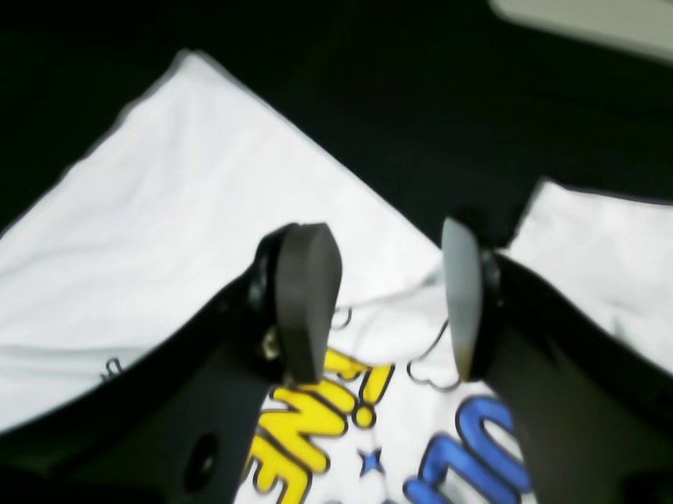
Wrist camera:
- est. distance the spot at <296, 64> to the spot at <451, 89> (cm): 15.1
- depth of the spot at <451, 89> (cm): 34.1
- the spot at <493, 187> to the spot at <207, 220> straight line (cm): 25.1
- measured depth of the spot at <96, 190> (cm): 38.8
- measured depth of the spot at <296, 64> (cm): 37.9
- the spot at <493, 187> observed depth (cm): 31.1
